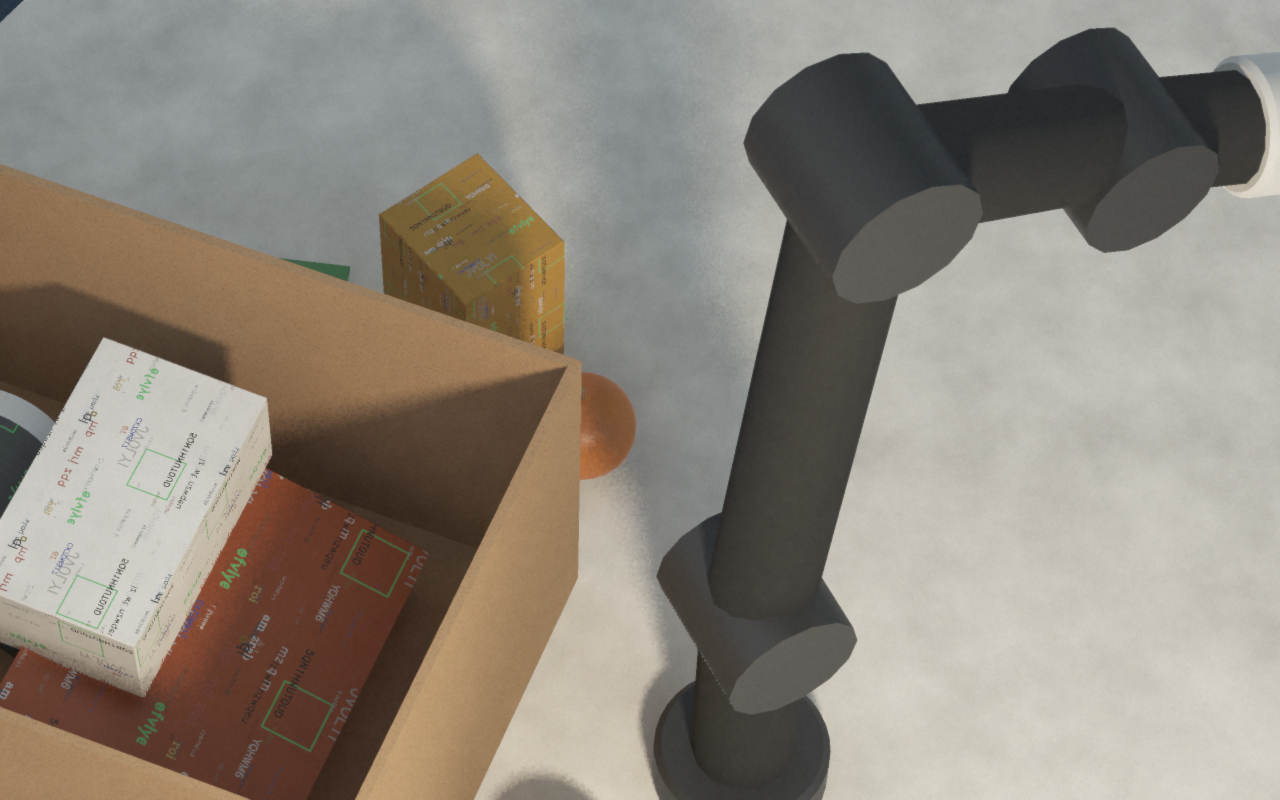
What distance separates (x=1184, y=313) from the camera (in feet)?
6.948

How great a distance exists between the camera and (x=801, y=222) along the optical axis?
149.4 cm

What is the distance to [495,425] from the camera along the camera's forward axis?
1895mm

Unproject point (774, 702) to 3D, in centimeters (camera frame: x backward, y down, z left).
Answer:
(-179.0, 15.4, -6.8)

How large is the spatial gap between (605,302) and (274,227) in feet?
0.682

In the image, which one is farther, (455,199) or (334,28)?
(334,28)

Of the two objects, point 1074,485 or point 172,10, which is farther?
point 172,10

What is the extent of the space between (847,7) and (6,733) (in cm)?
80.4

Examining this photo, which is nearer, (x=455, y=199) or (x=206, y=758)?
(x=206, y=758)

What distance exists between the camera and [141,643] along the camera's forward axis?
5.923ft

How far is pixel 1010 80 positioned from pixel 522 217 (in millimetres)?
390

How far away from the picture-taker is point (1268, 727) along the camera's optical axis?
1.963 m

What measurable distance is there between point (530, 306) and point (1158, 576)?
0.391 meters

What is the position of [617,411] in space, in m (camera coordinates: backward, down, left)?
(-2.007, 0.007, 0.013)

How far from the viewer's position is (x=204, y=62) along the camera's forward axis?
220.6cm

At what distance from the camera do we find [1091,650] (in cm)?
198.7

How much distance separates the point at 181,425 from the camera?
73.31 inches
